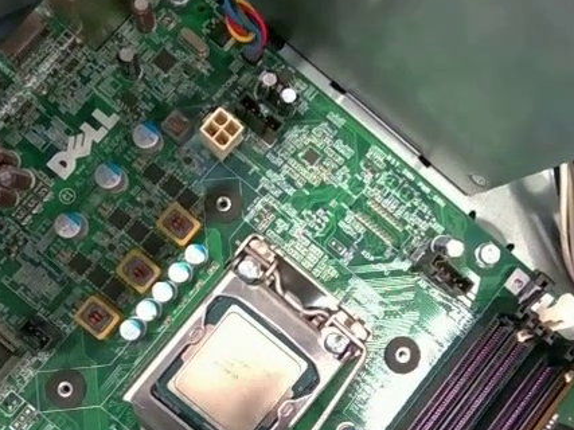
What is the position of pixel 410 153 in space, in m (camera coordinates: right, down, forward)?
(0.042, -0.021, 0.189)

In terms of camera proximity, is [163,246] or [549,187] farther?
[549,187]

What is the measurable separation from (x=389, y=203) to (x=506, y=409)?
0.247 ft

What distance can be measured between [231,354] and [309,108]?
84 millimetres

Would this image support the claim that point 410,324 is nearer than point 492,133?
No

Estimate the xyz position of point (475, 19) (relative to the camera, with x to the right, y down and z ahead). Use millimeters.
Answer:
(41, -43, 123)

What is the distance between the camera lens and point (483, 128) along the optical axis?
0.15 metres

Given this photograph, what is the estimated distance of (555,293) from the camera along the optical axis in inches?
7.44

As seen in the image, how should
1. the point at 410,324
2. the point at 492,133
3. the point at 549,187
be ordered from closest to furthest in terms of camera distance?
the point at 492,133 → the point at 410,324 → the point at 549,187

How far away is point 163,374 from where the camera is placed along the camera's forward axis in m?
0.16

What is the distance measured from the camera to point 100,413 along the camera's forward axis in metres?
0.16

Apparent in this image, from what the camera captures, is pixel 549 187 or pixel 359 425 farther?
pixel 549 187

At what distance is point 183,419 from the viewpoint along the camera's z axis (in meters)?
0.15

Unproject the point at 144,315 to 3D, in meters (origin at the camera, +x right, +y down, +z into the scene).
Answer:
(-0.043, 0.030, 0.155)

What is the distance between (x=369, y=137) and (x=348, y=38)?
0.03 meters

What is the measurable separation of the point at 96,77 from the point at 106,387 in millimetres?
99

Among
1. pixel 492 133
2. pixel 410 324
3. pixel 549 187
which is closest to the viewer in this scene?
pixel 492 133

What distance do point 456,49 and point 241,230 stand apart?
8.0 cm

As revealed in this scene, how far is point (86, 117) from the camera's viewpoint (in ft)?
0.56

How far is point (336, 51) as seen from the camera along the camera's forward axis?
0.569 feet

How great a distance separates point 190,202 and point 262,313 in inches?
1.67

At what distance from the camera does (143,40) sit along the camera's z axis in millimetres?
175

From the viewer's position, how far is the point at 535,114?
0.14 m
